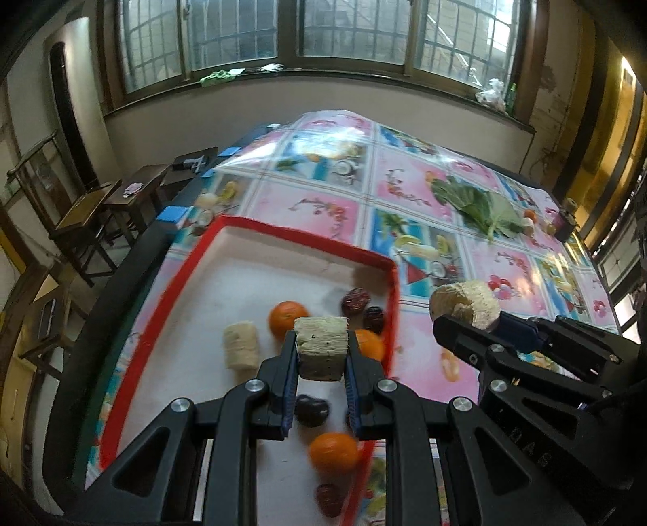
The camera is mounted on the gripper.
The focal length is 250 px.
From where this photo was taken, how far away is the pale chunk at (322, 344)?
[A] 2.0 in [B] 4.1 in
B
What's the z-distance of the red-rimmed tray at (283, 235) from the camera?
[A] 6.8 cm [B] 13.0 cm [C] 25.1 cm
C
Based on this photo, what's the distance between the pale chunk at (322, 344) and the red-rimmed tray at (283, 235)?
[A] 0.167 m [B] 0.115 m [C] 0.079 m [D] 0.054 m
A
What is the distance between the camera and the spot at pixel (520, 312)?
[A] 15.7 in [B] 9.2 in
B
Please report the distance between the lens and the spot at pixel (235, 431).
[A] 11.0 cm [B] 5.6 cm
B
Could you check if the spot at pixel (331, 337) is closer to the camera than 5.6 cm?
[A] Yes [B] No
B
